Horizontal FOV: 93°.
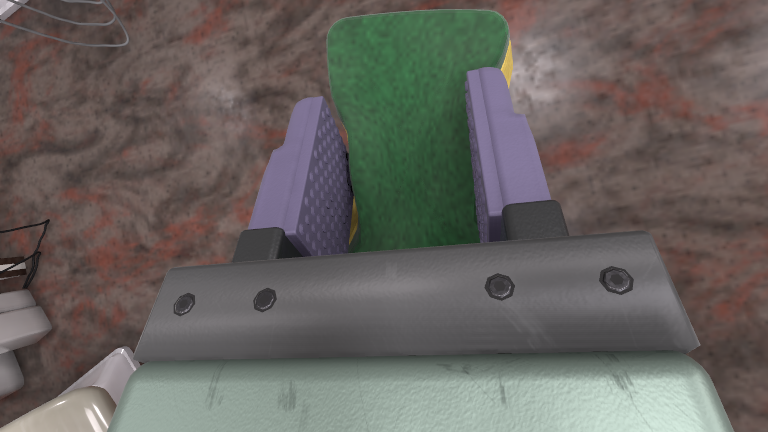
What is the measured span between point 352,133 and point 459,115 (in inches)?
1.41

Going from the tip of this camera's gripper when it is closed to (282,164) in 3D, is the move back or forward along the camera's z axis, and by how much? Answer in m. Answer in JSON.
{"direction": "back", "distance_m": 0.027}

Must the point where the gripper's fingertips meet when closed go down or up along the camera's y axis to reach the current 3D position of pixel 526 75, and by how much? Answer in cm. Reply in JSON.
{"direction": "up", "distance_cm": 34.8}

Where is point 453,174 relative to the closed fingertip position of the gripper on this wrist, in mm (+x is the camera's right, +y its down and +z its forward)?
(16, 17, -7)

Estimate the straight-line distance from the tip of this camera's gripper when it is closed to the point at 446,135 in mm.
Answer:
16

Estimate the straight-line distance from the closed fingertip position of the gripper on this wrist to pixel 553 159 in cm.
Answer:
97.0

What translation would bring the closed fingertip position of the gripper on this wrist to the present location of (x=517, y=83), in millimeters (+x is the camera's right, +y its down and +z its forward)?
(355, -329, 871)

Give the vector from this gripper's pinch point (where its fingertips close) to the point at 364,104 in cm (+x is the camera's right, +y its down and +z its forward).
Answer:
(-1.3, -0.8, 0.0)

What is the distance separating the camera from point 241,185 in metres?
1.166

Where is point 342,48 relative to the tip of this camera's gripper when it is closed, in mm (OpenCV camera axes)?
(-21, -28, 1)

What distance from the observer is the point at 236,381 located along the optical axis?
6.2 cm

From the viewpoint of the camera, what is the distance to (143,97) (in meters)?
1.237

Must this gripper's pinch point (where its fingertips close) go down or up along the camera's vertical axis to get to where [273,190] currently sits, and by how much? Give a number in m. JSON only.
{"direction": "down", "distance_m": 0.024}

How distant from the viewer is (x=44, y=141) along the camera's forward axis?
1.322 meters

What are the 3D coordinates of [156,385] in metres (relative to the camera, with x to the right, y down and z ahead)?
(-0.040, 0.030, 0.065)

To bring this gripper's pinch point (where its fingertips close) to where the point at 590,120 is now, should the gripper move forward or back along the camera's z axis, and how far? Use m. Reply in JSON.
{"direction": "forward", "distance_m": 0.835}

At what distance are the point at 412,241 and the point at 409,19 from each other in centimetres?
7.5

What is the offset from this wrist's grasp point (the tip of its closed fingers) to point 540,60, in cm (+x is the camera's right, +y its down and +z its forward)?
(41.2, -38.6, 85.9)

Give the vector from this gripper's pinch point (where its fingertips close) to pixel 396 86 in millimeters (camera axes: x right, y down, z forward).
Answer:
(-2, -14, -2)

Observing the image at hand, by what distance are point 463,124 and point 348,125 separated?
38 millimetres
